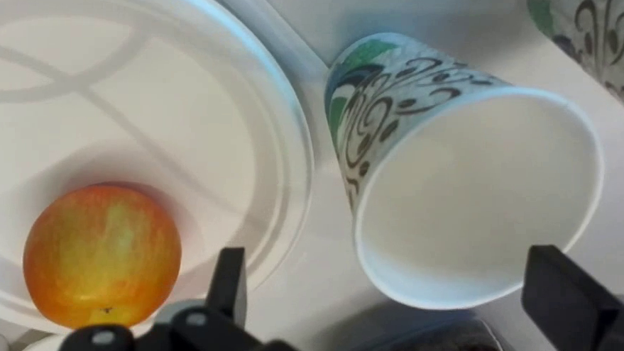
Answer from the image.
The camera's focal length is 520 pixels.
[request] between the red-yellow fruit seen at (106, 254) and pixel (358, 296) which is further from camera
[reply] pixel (358, 296)
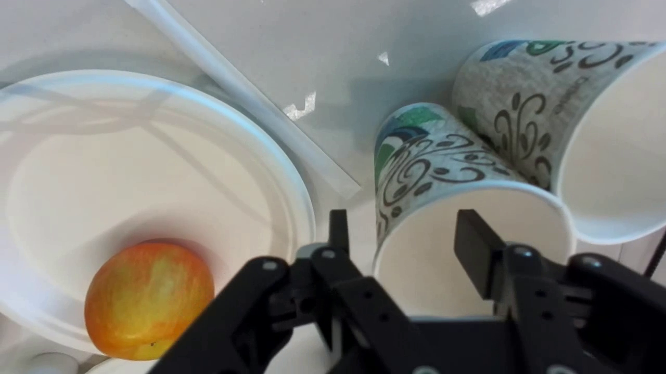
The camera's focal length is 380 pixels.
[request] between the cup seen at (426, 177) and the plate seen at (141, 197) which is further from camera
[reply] plate
